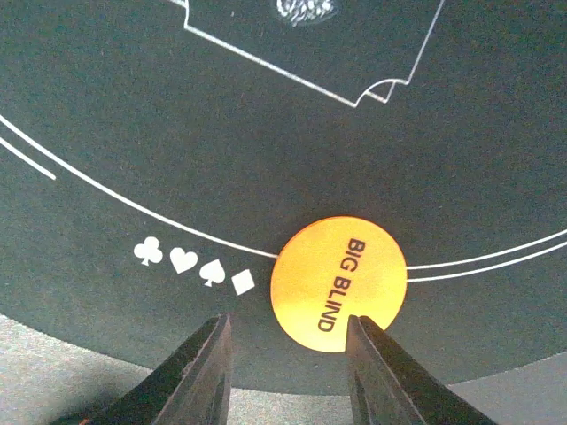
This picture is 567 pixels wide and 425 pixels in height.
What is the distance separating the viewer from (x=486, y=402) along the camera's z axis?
0.15 meters

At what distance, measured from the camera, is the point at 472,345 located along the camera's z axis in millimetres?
137

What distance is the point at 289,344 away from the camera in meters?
0.12

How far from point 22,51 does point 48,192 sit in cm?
4.0

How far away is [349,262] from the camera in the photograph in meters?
0.12

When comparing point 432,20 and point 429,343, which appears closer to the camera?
point 432,20

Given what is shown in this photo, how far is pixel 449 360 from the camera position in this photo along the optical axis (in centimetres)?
13.7

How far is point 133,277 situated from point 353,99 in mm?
93

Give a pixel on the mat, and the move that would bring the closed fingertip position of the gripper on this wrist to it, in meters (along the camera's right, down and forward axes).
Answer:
(267, 116), offset (-0.007, -0.064, 0.015)

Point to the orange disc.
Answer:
(338, 285)

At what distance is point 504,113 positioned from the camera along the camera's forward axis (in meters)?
0.12

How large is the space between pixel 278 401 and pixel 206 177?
0.289ft

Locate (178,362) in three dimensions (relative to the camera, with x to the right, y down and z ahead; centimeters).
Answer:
(-1.9, 2.8, 6.6)

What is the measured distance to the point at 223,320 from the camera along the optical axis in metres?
0.09

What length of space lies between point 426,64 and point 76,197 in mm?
121

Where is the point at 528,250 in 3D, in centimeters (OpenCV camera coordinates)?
(9.7, 1.4, 13.3)

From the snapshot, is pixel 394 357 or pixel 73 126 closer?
pixel 394 357

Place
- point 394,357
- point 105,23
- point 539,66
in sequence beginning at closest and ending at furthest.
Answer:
point 394,357
point 105,23
point 539,66

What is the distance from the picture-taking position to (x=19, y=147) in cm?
10.1
